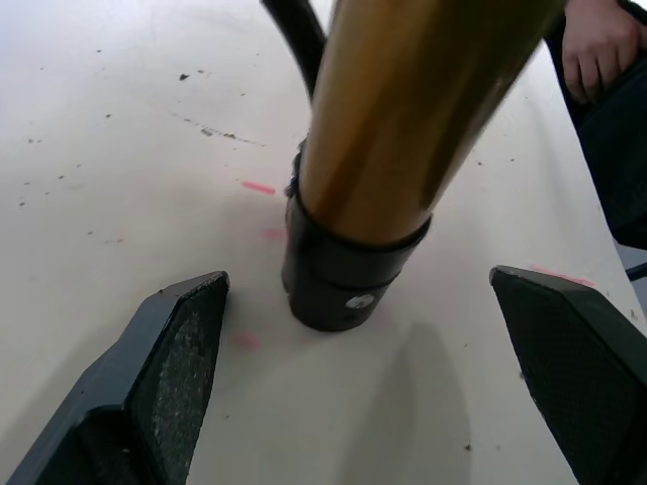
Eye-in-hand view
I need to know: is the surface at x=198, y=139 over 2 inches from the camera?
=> Yes
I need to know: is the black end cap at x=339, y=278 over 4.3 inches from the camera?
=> No
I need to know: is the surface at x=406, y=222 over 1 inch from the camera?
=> Yes
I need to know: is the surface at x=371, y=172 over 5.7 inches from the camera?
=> No
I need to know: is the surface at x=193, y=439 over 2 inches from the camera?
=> Yes
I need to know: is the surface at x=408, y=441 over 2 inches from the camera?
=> Yes
